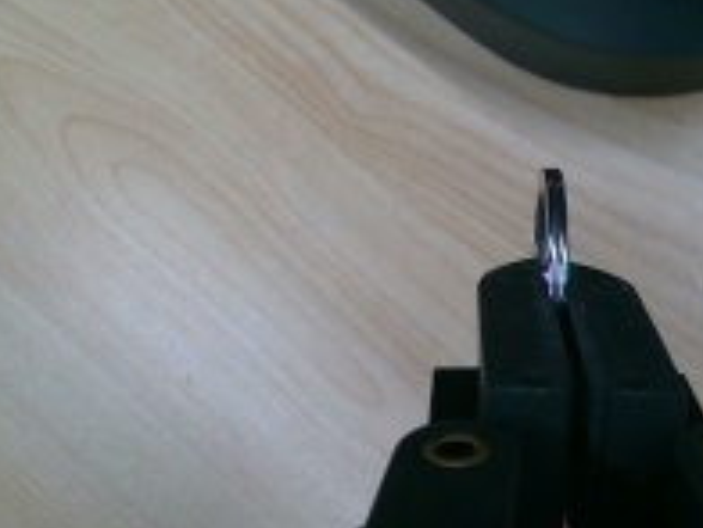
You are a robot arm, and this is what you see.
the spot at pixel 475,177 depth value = 8.4 inches
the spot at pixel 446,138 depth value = 8.5 inches
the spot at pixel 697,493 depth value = 2.5 inches
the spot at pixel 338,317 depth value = 8.6 inches
